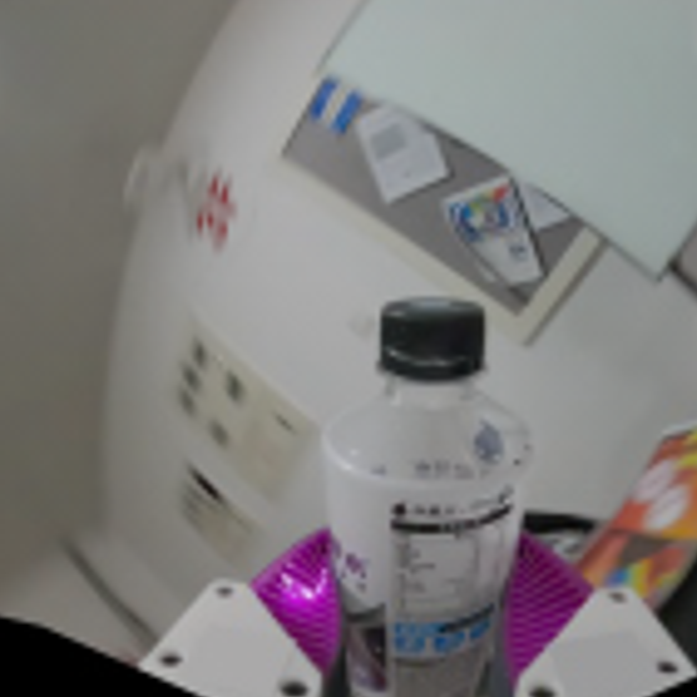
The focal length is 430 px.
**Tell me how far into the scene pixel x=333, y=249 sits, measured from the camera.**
Somewhere near 1.38 meters.

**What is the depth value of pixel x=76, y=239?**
Its depth is about 1.59 meters.

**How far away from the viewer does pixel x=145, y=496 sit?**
That's 2.46 meters.

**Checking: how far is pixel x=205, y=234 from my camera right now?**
About 1.62 meters from the camera.

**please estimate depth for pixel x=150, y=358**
Approximately 2.00 meters.

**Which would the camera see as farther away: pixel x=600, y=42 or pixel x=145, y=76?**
That would be pixel x=145, y=76.

